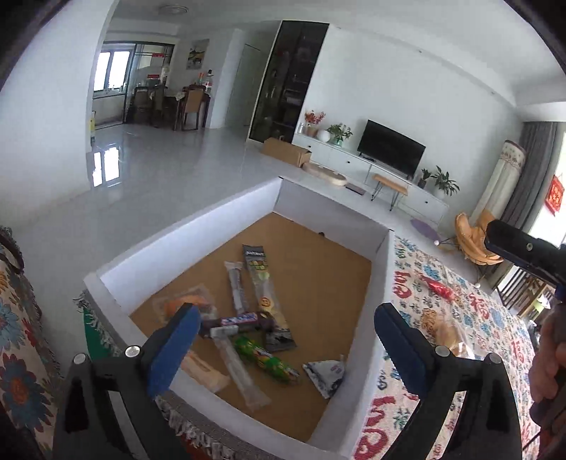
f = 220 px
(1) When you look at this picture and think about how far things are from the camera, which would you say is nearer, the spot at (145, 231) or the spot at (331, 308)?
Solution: the spot at (331, 308)
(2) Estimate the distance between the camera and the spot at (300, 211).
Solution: 1.8 feet
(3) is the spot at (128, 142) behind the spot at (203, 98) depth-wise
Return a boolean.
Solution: false
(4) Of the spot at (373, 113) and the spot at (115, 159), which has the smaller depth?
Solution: the spot at (115, 159)
